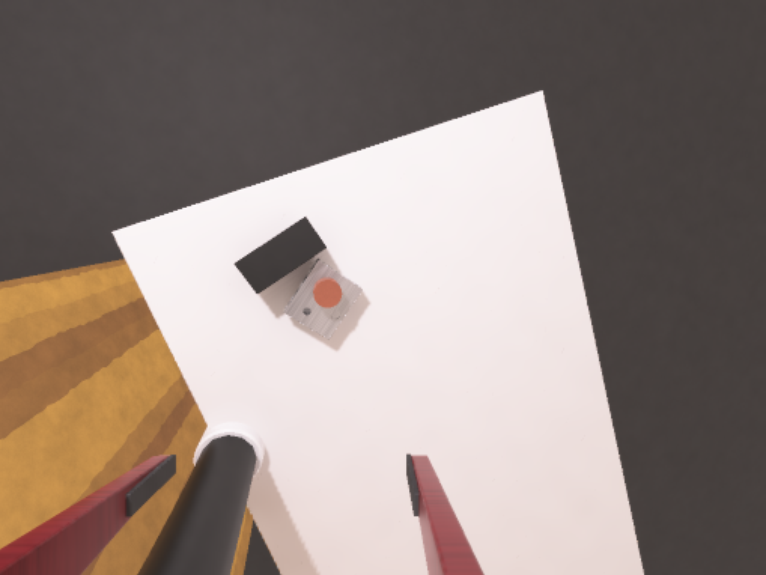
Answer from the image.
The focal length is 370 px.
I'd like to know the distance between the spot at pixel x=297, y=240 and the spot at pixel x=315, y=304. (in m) 0.089
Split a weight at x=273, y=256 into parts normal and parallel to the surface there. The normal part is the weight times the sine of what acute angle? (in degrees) 90
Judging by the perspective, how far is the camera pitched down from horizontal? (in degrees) 75
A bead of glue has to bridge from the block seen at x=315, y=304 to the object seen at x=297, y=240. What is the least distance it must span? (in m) 0.008
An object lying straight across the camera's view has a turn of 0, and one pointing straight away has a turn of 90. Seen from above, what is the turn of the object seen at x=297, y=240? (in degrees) 33
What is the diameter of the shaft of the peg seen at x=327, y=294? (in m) 0.035
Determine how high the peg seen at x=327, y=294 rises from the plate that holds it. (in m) 0.024
